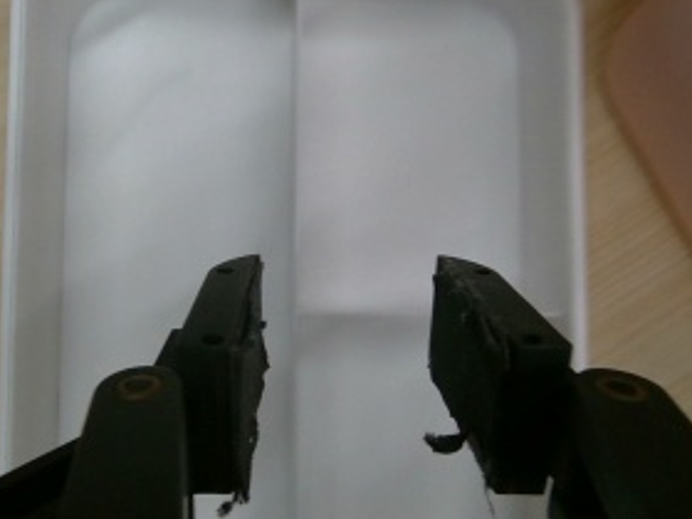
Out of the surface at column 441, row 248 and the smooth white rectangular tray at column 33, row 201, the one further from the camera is the surface at column 441, row 248.
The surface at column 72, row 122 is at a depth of 17 cm.
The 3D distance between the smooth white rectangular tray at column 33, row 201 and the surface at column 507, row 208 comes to 15 cm.
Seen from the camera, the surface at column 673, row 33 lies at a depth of 15 cm.
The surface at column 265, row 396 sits 17 cm from the camera.
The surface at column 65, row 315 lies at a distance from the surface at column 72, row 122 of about 6 cm.
